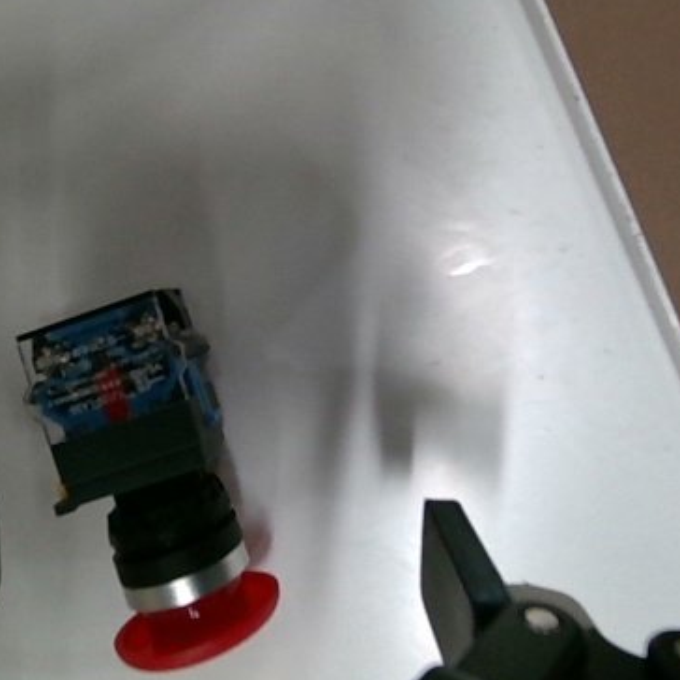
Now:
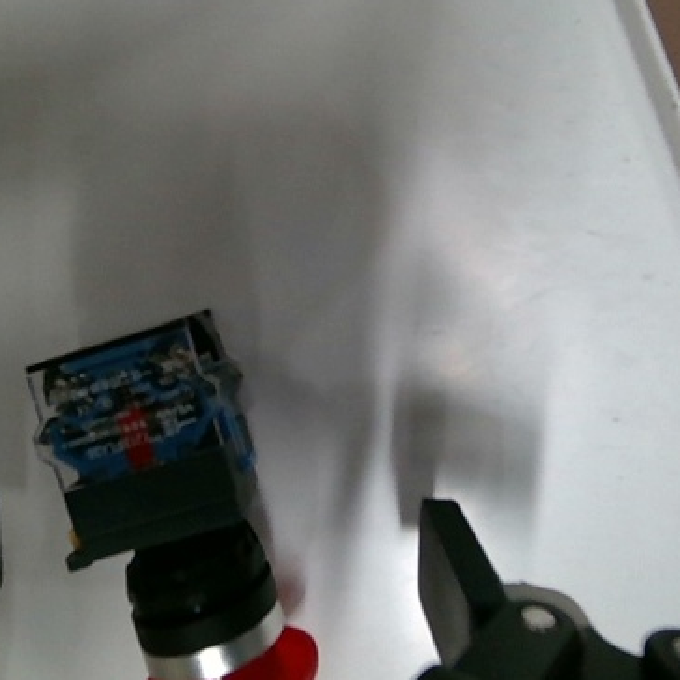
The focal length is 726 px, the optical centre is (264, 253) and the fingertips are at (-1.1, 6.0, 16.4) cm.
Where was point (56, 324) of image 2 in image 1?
[48, 302]
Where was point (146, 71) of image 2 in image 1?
[132, 77]
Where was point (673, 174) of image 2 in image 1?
[581, 158]
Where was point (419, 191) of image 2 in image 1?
[365, 181]
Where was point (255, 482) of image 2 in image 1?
[222, 439]
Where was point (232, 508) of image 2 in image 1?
[198, 455]
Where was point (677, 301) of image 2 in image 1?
[589, 270]
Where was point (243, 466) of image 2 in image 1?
[209, 421]
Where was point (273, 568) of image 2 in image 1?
[239, 516]
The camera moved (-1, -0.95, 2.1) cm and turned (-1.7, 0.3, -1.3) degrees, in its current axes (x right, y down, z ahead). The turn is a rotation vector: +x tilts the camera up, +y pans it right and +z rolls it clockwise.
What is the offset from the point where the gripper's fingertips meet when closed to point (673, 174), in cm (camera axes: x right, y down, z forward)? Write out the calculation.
Match in image 1: (581, 158)
Lens distortion: small
Corrected for the turn = (581, 158) rotated by (1.7, -0.3, 1.3) degrees = (580, 143)
Shift in x = 580 - 673 = -93 px
Pixels from centre = 580 - 264 = 316 px
Depth = (focal length * move right - pixels from centre * move ahead) / shift = (726 * (-1) - 316 * 2.1) / (-93) = (-726 - 663.6) / (-93) = -1389.6 / (-93) = 14.9 cm
Right of the camera = (x - centre x) * depth / focal length = (673 - 264) * 14.9 / 726 = 8.4 cm
Down from the camera = (y - centre y) * depth / focal length = (174 - 253) * 14.9 / 726 = -1.6 cm
Offset = (right, down, depth) - fingertips = (8.4, -1.6, 14.9) - (-1.1, 6.0, 16.4) = (9.5, -7.6, -1.5) cm
Between the fingers? no
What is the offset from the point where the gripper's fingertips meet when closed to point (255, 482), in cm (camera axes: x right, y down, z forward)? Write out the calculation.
Match in image 1: (222, 439)
Lens distortion: small
Corrected for the turn = (222, 439) rotated by (1.7, -0.3, 1.3) degrees = (215, 415)
Shift in y = 415 - 482 = -67 px
Pixels from centre = 415 - 253 = 162 px
Depth = (focal length * move down - pixels from centre * move ahead) / shift = (726 * (-0.95) - 162 * 2.1) / (-67) = (-689.7 - 340.2) / (-67) = -1029.9 / (-67) = 15.4 cm
Right of the camera = (x - centre x) * depth / focal length = (255 - 264) * 15.4 / 726 = -0.2 cm
Down from the camera = (y - centre y) * depth / focal length = (482 - 253) * 15.4 / 726 = 4.9 cm
Offset = (right, down, depth) - fingertips = (-0.2, 4.9, 15.4) - (-1.1, 6.0, 16.4) = (0.9, -1.1, -1.0) cm
Between the fingers? maybe
